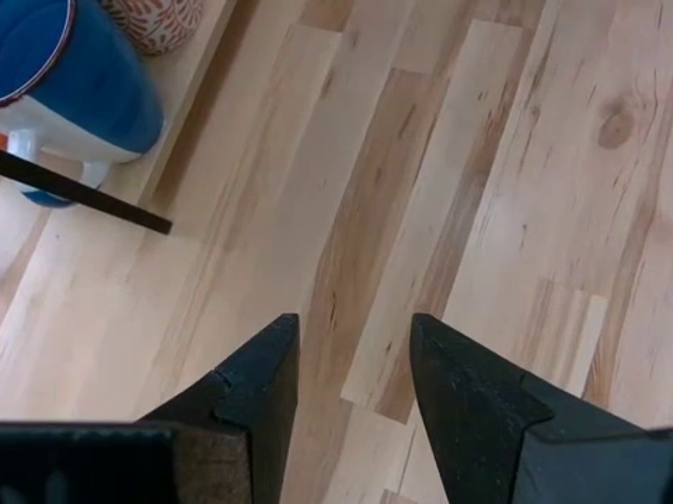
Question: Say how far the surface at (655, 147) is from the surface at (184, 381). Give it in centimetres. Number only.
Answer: 34.1

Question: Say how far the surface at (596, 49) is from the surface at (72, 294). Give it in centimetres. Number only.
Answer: 41.2

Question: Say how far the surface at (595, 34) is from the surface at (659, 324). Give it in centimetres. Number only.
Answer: 19.4

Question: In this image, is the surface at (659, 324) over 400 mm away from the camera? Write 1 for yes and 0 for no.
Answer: 0

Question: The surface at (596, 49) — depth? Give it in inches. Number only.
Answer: 12.1

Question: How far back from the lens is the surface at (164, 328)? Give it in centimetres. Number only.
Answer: 31.9

